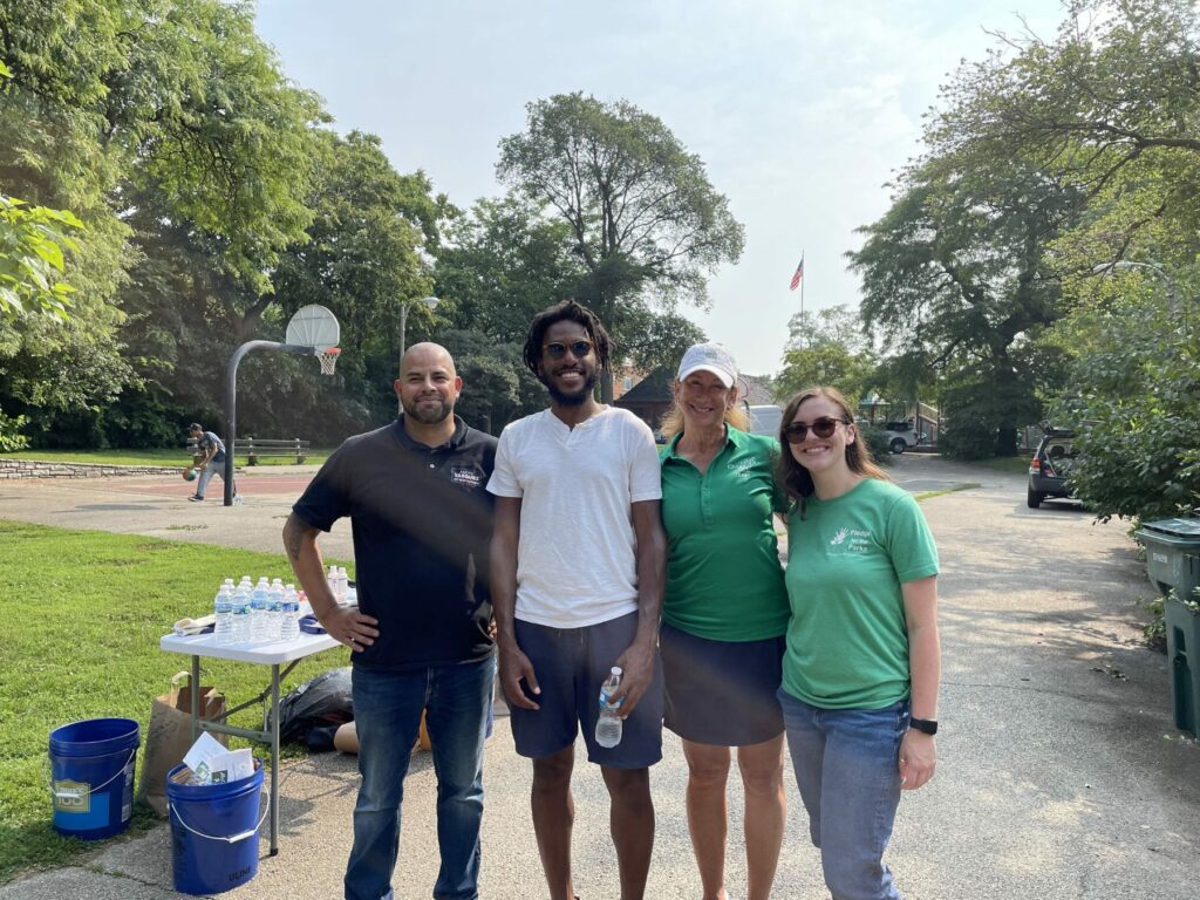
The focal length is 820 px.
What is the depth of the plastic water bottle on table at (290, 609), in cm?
364.5
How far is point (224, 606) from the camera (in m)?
3.68
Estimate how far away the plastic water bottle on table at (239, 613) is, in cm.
363.1
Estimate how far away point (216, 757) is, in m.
3.14
